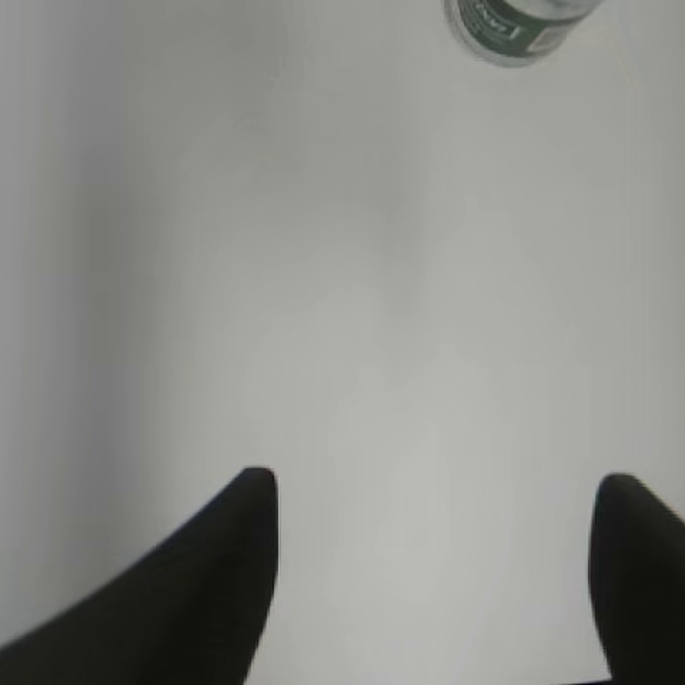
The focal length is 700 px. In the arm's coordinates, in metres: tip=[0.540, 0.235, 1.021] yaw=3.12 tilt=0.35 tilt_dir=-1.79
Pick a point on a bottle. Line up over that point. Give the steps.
Bottle: pixel (510, 32)
Where the gripper would land: (403, 368)
Error right in the image ≈ 0.044 m
Error up in the image ≈ 0.153 m
Image right, in the arm's axes = (cos(yaw), sin(yaw)) = (cos(3.12), sin(3.12)) = (-1.000, 0.022)
Image up, in the arm's axes = (-sin(yaw), cos(yaw)) = (-0.022, -1.000)
Move = error right * image right + error up * image up = 0.044 * (-1.000, 0.022) + 0.153 * (-0.022, -1.000) = (-0.047, -0.152) m
Target = tip + move = (0.540, 0.235) + (-0.047, -0.152) = (0.493, 0.083) m
Length of the move = sqrt((-0.047)^2 + (-0.152)^2) = 0.159 m
Already lined up (within 0.02 m)? 0.159 >= 0.02, so no
